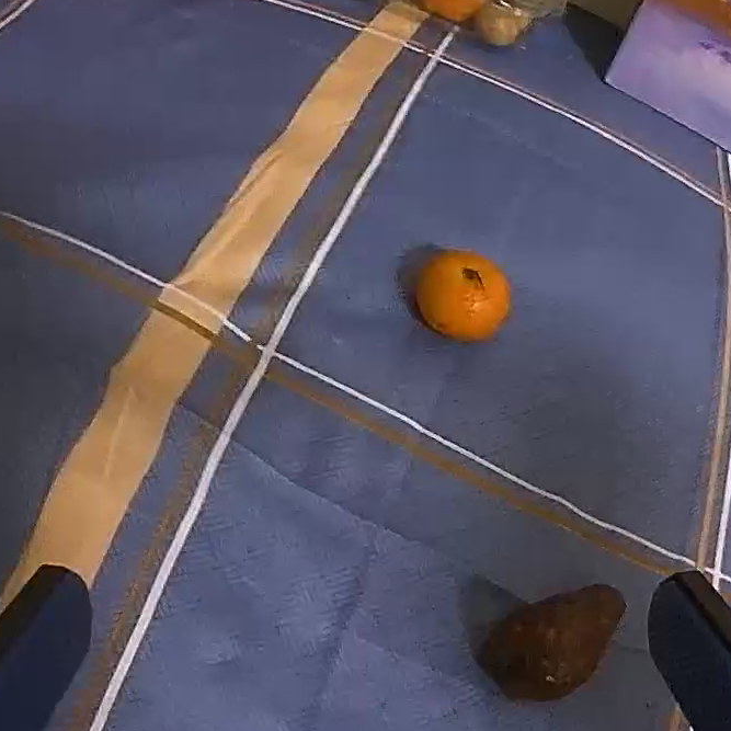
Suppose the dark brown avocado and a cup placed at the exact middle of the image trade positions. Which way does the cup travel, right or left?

Right.

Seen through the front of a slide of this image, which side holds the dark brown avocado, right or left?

Right.

